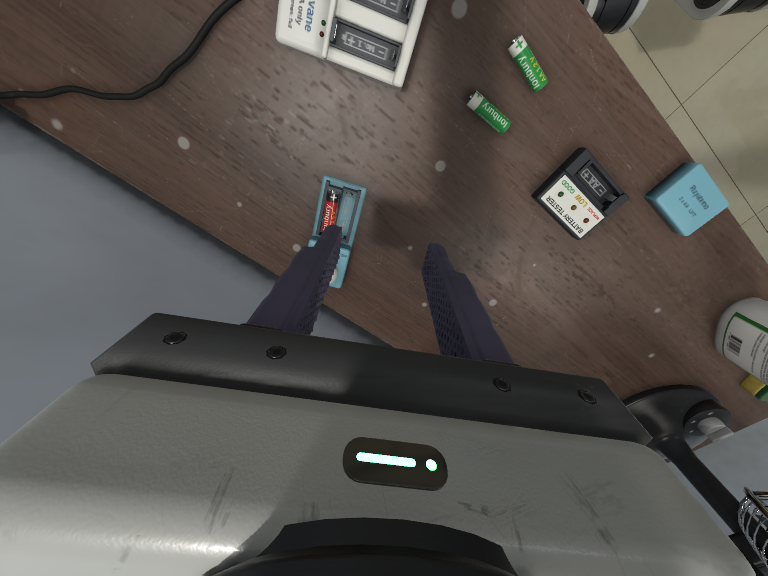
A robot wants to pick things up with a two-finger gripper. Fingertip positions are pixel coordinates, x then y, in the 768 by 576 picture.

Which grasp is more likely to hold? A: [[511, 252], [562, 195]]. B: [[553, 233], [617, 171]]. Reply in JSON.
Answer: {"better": "B", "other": "finger_hits_object"}

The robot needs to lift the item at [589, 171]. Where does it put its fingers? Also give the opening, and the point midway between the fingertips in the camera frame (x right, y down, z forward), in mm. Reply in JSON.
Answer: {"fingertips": [[539, 220], [613, 166]], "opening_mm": 90, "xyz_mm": [222, -109, 336]}

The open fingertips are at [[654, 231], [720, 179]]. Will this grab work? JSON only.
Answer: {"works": true}

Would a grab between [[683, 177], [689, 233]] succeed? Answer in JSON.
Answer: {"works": false, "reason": "finger_hits_object"}

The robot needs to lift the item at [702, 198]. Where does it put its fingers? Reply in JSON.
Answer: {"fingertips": [[651, 223], [713, 173]]}

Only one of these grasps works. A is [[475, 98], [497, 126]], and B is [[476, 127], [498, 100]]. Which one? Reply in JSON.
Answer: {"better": "B", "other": "too_narrow"}

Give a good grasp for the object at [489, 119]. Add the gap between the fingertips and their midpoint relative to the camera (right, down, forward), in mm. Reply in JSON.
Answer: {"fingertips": [[474, 129], [499, 95]], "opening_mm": 36, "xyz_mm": [106, -182, 299]}

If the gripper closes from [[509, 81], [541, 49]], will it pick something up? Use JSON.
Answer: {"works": true}

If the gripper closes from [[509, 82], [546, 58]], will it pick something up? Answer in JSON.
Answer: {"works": true}

